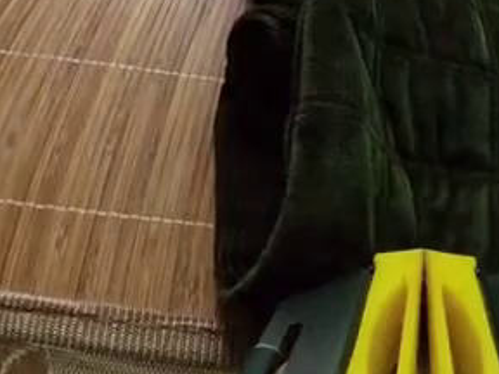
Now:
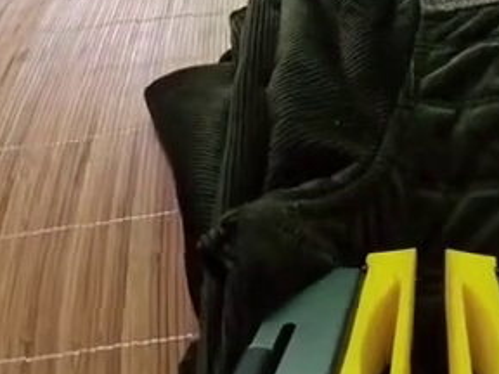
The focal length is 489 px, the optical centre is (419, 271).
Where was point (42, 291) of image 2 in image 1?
[109, 9]
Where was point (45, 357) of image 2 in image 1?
[96, 63]
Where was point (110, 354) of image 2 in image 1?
[165, 78]
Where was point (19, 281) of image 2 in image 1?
out of view
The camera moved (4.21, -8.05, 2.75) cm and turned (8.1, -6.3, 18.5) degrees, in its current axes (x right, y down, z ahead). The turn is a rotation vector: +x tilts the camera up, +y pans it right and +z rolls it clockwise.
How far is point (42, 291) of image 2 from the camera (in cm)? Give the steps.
In image 1: (109, 9)
Lens distortion: too large to triangulate
Estimated depth ~ 27.9 cm
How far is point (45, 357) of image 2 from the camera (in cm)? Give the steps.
In image 1: (96, 63)
Lens distortion: too large to triangulate
Estimated depth ~ 25.6 cm
